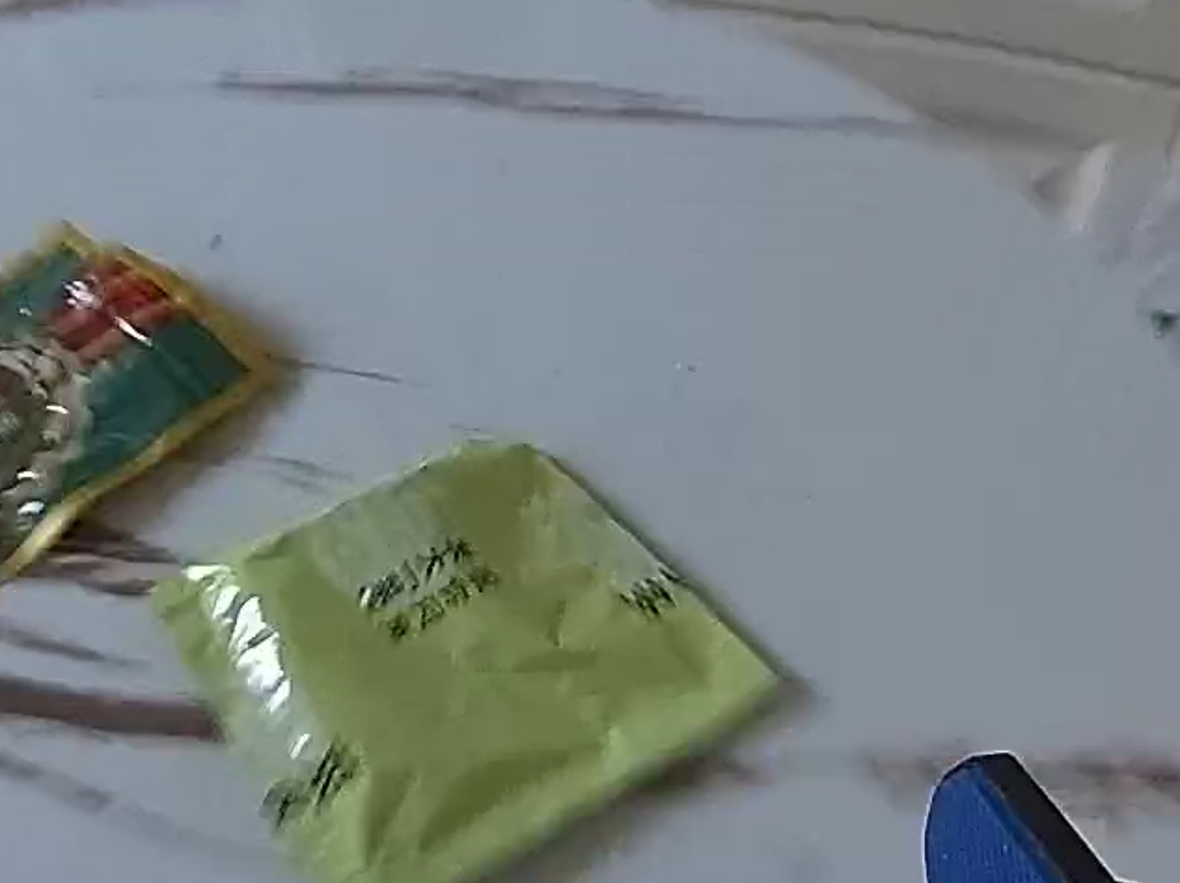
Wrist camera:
width (the lime-green packet located at (453, 662)): 8 cm.
sensor-to-lime-green packet located at (453, 662) distance: 18 cm.
